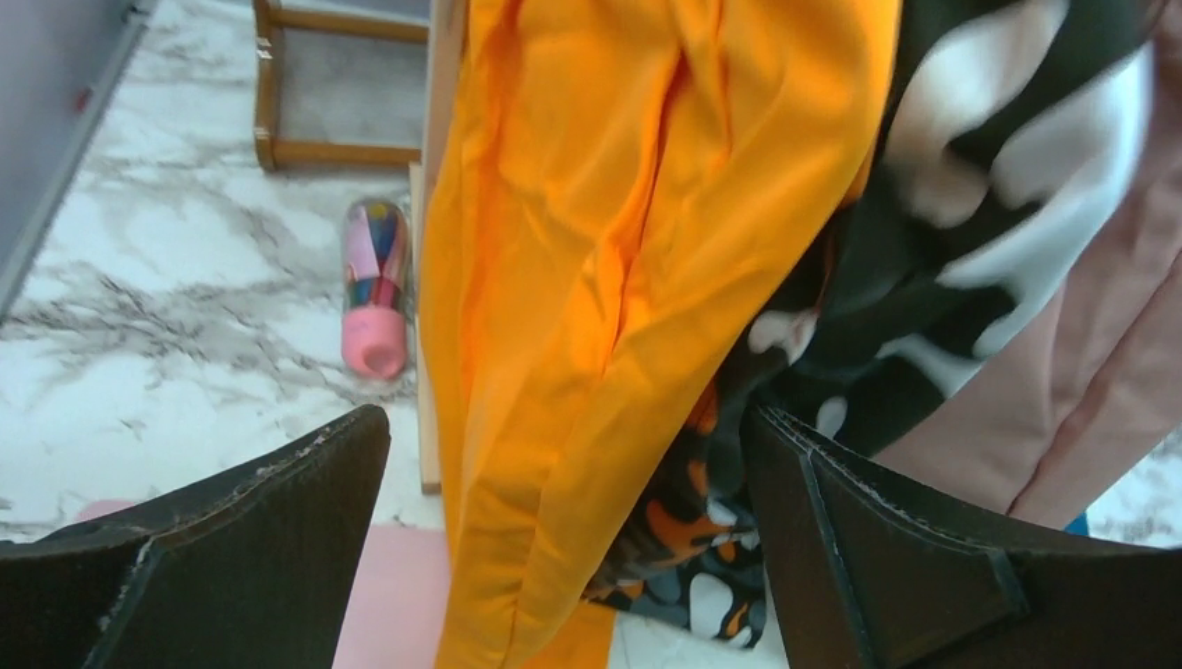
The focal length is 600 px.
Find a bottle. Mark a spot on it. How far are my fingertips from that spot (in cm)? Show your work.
Where the fingertips would meet: pixel (567, 418), depth ≈ 14.9 cm
Bottle: pixel (375, 287), depth ≈ 41.3 cm
Forward = object depth - fingertip depth = 41.3 - 14.9 = 26.4 cm
Right of the fingertips ≈ -14.5 cm
Down from the fingertips ≈ -5.6 cm
Total distance = √(forward² + right² + down²) = √(26.4² + (-14.5)² + (-5.6)²) = 30.6 cm
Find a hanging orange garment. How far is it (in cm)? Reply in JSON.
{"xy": [600, 279], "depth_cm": 14.8}
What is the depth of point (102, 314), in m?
0.39
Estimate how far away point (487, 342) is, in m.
0.25
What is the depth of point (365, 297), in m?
0.41
